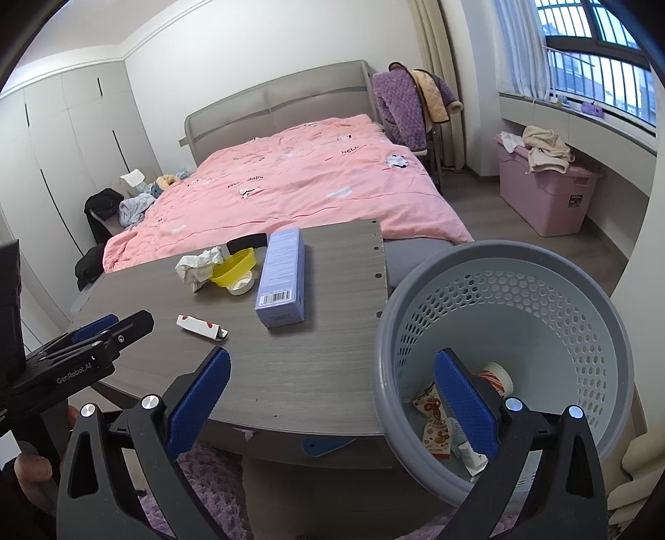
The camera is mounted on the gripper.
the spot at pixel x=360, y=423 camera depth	17.1 centimetres
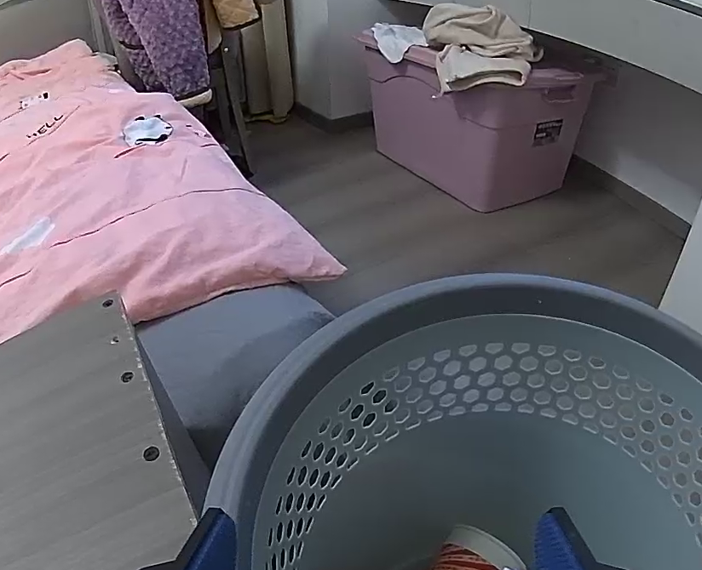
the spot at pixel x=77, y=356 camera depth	26.4 centimetres
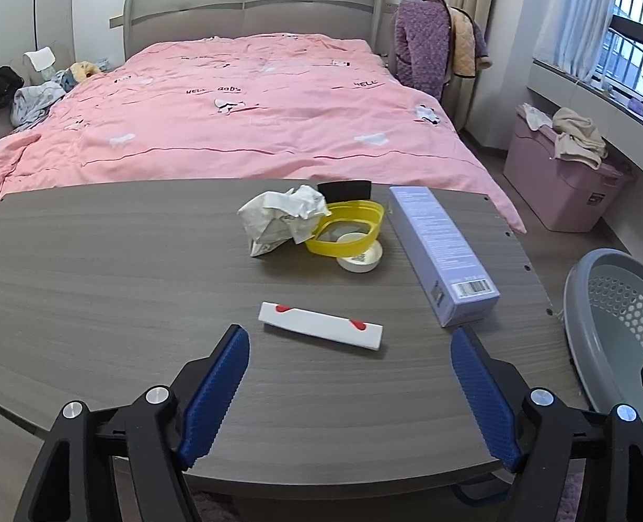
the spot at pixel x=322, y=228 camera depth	29.2 centimetres
